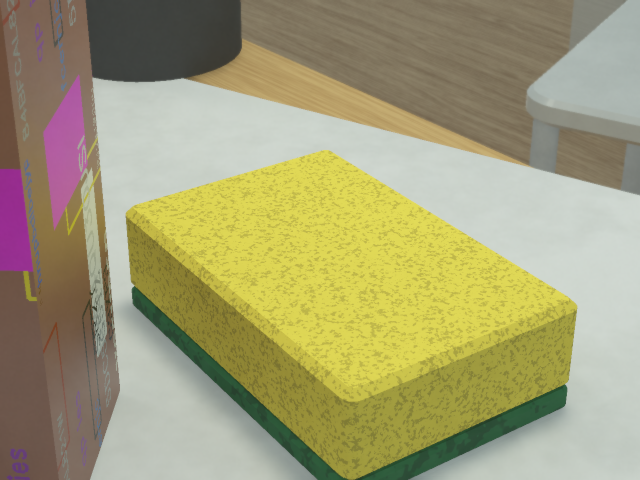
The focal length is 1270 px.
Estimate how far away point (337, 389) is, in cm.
26.5
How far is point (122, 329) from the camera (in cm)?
33.8
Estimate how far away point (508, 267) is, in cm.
30.7
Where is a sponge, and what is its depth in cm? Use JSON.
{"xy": [349, 317], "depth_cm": 28.7}
